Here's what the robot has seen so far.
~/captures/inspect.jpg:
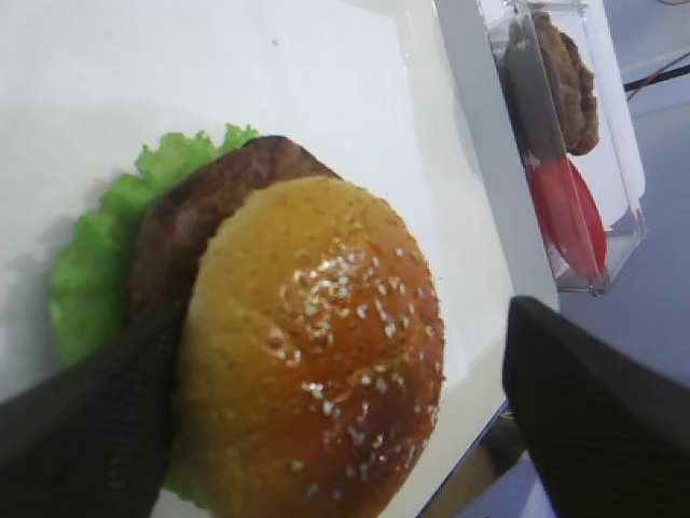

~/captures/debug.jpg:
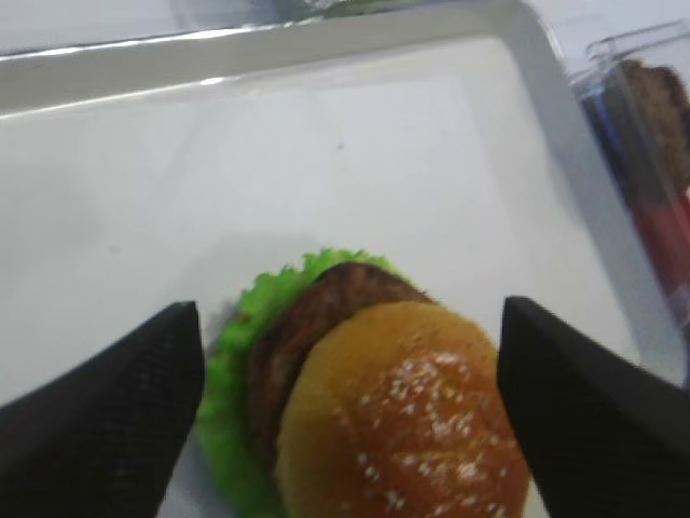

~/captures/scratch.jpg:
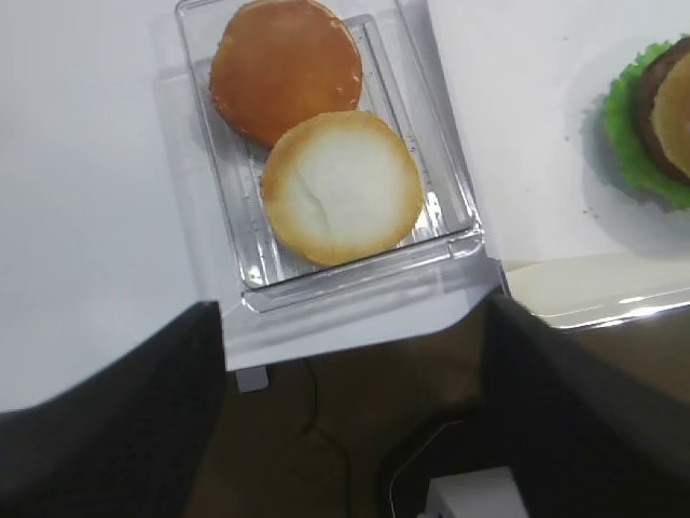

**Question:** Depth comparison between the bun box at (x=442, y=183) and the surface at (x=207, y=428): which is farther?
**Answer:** the bun box at (x=442, y=183)

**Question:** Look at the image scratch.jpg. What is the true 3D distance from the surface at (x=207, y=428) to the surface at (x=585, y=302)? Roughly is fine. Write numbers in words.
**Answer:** ten inches

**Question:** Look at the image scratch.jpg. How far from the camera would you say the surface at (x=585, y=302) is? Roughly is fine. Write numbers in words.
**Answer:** twelve inches

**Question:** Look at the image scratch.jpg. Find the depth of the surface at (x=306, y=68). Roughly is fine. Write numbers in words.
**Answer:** thirteen inches

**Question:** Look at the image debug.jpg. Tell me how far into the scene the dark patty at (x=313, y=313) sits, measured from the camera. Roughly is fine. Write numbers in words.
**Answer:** seven inches

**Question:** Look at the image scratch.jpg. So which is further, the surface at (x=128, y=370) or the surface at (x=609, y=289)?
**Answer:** the surface at (x=609, y=289)

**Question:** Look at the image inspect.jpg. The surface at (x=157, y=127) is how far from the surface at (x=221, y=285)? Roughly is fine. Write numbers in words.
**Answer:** four inches

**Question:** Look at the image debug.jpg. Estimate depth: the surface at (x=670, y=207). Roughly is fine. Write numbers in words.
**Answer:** twelve inches

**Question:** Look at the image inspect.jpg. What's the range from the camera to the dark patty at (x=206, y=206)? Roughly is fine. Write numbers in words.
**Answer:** six inches

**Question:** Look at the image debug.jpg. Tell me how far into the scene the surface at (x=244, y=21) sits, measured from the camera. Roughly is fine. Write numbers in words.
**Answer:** nine inches

